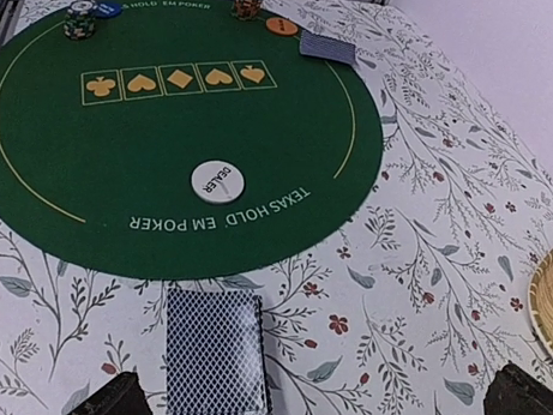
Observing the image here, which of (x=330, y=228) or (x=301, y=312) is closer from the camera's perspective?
(x=301, y=312)

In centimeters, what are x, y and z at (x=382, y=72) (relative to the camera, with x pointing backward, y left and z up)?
(-55.8, -15.2, 19.6)

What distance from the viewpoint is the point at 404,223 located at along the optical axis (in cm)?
39.1

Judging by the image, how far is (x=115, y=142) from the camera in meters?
0.364

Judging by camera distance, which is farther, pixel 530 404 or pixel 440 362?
pixel 440 362

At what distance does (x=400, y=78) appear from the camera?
0.563 metres

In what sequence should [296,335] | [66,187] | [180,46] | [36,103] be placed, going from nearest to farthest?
[296,335], [66,187], [36,103], [180,46]

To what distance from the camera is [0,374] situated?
223 mm

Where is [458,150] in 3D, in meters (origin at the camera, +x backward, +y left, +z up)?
(-0.489, -0.235, 0.073)

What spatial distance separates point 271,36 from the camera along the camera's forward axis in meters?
0.541

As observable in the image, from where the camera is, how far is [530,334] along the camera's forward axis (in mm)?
339

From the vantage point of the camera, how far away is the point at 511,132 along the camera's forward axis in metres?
0.559

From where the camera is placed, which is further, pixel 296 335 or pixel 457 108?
pixel 457 108

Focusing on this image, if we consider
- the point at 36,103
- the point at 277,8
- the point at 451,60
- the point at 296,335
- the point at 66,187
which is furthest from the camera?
the point at 451,60

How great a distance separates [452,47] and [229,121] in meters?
0.477

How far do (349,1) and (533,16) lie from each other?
0.349 meters

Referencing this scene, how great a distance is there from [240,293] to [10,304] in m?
0.174

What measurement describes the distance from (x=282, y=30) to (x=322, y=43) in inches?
2.47

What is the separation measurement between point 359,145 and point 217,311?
0.257 meters

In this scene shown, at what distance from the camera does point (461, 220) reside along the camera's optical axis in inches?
16.21

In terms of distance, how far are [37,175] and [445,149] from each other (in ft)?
1.504

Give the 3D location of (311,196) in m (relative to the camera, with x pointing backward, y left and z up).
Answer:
(-0.381, -0.032, 0.011)

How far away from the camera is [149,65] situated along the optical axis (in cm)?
44.2
